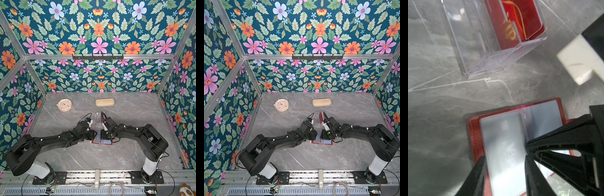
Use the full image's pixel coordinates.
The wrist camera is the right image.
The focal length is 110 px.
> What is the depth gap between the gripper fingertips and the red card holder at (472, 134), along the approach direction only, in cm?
About 3.9 cm along the axis.
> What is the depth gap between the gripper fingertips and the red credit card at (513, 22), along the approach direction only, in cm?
About 8.0 cm along the axis.
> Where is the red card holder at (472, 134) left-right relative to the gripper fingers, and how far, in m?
0.041 m left or so.
